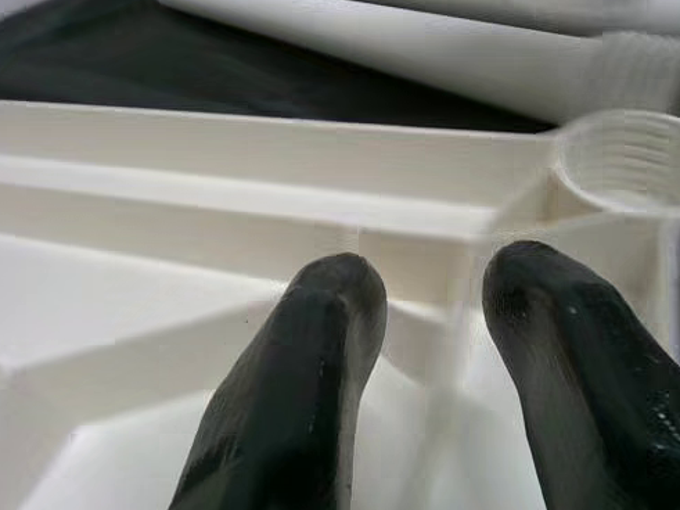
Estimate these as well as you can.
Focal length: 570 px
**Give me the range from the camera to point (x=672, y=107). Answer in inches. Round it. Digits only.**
7

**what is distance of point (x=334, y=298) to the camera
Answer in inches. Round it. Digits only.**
3

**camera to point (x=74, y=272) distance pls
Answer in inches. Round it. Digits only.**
9

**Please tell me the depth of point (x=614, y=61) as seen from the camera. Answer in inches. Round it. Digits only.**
8

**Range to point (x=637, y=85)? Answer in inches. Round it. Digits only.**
7

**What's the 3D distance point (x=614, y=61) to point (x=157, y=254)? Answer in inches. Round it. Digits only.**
7

